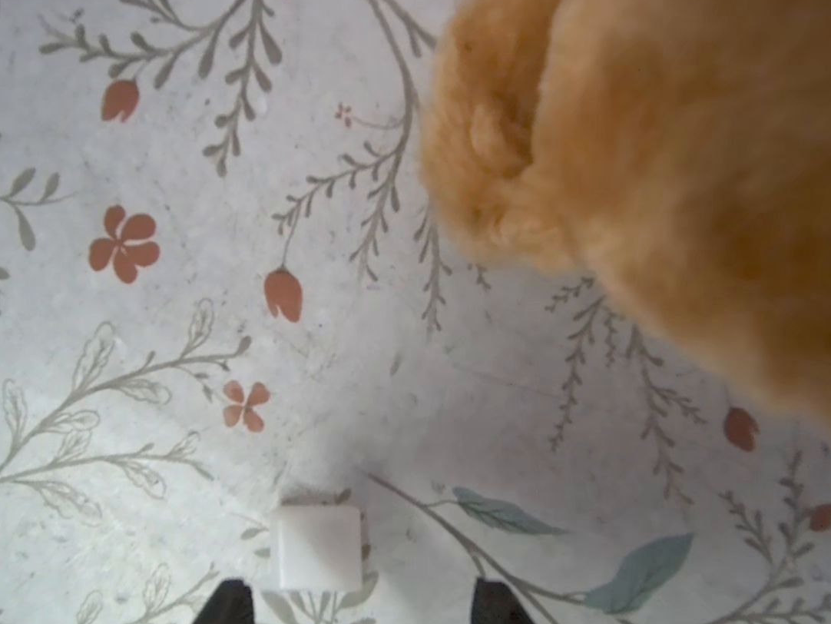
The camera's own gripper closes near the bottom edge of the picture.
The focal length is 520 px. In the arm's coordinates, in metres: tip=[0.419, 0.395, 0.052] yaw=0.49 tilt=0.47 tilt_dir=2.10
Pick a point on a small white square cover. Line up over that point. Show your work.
Small white square cover: pixel (319, 546)
Where the gripper would land: (366, 547)
Offset right in the image ≈ -0.012 m
Offset up in the image ≈ -0.001 m
Image right, in the arm's axes = (cos(yaw), sin(yaw)) = (cos(0.49), sin(0.49)) = (0.882, 0.471)
Image up, in the arm's axes = (-sin(yaw), cos(yaw)) = (-0.471, 0.882)
Move = offset right * image right + offset up * image up = -0.012 * (0.882, 0.471) + (-0.001) * (-0.471, 0.882) = (-0.010, -0.007) m
Target = tip + move = (0.419, 0.395) + (-0.010, -0.007) = (0.409, 0.388) m
Distance to move = sqrt((-0.010)^2 + (-0.007)^2) = 0.012 m
Lined up to begin with (within 0.02 m)? 0.012 < 0.02, so yes
